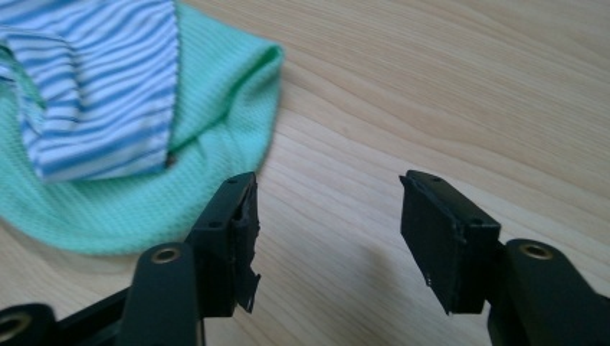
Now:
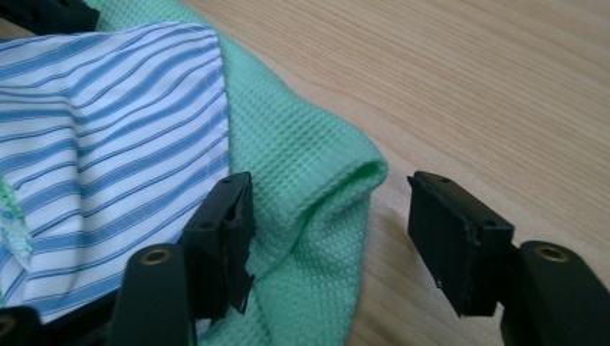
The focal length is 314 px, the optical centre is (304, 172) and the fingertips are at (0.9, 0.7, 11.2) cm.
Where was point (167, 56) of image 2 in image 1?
[135, 5]
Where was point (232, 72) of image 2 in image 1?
[185, 13]
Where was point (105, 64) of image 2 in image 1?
[90, 12]
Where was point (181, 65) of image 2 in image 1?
[145, 11]
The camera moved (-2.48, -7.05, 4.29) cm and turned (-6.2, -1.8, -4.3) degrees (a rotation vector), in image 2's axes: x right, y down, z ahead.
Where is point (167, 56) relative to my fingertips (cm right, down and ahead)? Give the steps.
Match in image 1: (135, 5)
Lens distortion: small
Without the rotation = (135, 5) rotated by (6.2, 1.8, 4.3) degrees = (151, -51)
Disparity in y = -51 − 56 = -107 px
Pixels from centre = -51 − 172 = -223 px
Depth = (focal length × move down − pixels from centre × move ahead) / disparity = (314 × (-7.05) − (-223) × 4.29) / (-107) = (-2213.7 − (-956.67)) / (-107) = -1257.03 / (-107) = 11.7 cm
Right of the camera = (x − centre x) × depth / focal length = (167 − 304) × 11.7 / 314 = -5.1 cm
Down from the camera = (y − centre y) × depth / focal length = (56 − 172) × 11.7 / 314 = -4.3 cm
Offset = (right, down, depth) − fingertips = (-5.1, -4.3, 11.7) − (0.9, 0.7, 11.2) = (-6.0, -5.0, 0.5) cm
If I closed now, would that point be between the fingertips? no
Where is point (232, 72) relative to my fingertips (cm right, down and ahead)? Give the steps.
Match in image 1: (185, 13)
Lens distortion: small
Without the rotation = (185, 13) rotated by (6.2, 1.8, 4.3) degrees = (203, -39)
Disparity in y = -39 − 72 = -111 px
Pixels from centre = -39 − 172 = -211 px
Depth = (focal length × move down − pixels from centre × move ahead) / disparity = (314 × (-7.05) − (-211) × 4.29) / (-111) = (-2213.7 − (-905.19)) / (-111) = -1308.51 / (-111) = 11.8 cm
Right of the camera = (x − centre x) × depth / focal length = (232 − 304) × 11.8 / 314 = -2.7 cm
Down from the camera = (y − centre y) × depth / focal length = (72 − 172) × 11.8 / 314 = -3.8 cm
Offset = (right, down, depth) − fingertips = (-2.7, -3.8, 11.8) − (0.9, 0.7, 11.2) = (-3.6, -4.5, 0.6) cm
If I closed now, would that point be between the fingertips? no
